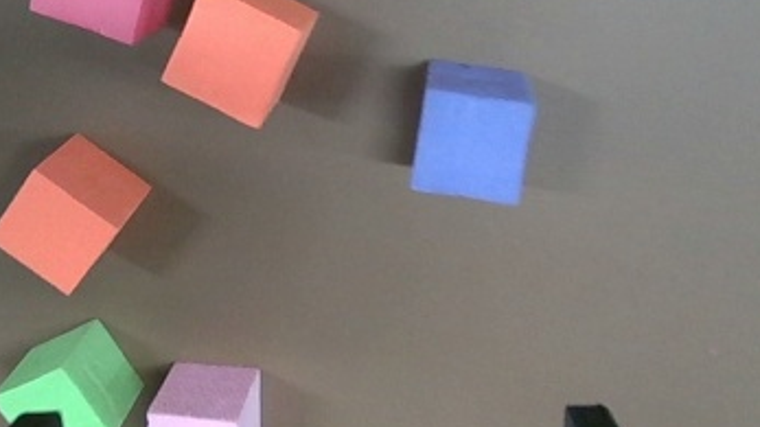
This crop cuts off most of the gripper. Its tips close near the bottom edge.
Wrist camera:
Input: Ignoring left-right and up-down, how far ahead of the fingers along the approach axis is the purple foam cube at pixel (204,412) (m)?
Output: That'd be 0.35 m.
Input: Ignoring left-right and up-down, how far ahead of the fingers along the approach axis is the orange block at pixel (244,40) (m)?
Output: That'd be 0.30 m.
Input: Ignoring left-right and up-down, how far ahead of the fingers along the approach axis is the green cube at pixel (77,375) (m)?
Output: That'd be 0.36 m.
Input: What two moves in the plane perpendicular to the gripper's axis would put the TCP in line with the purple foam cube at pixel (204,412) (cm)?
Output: Move 9 cm to the left and 17 cm down.
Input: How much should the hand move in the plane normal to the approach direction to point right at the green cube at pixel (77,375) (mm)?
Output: To center the green cube at pixel (77,375) on the tool axis, the gripper moves 173 mm to the left and 150 mm down.
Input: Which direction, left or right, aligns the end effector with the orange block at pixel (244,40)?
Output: Left, as far as I can tell.
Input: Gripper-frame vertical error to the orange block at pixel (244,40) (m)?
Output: In the tool frame, the vertical correction needed to align with the orange block at pixel (244,40) is 0.06 m up.
